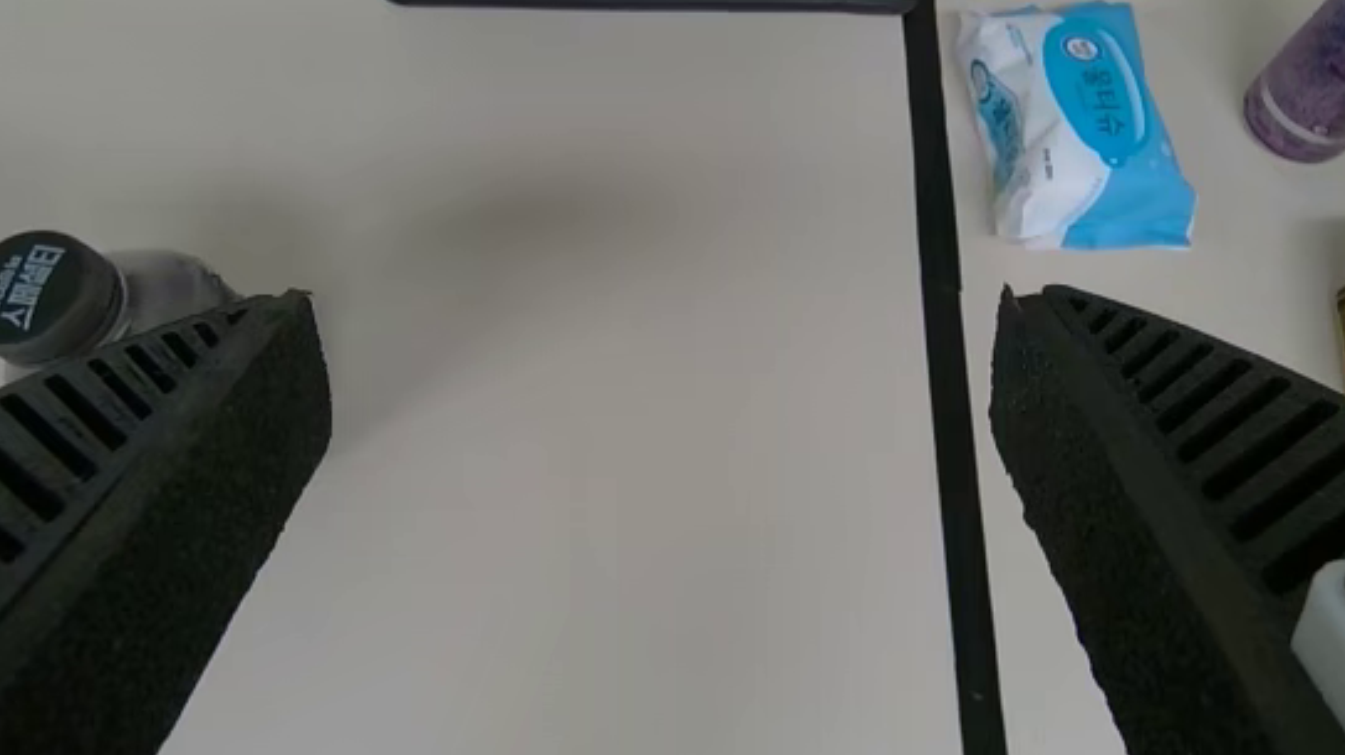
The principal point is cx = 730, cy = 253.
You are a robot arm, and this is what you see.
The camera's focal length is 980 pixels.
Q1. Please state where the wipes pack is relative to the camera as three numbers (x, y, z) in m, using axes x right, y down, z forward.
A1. 0.162, -0.034, 0.439

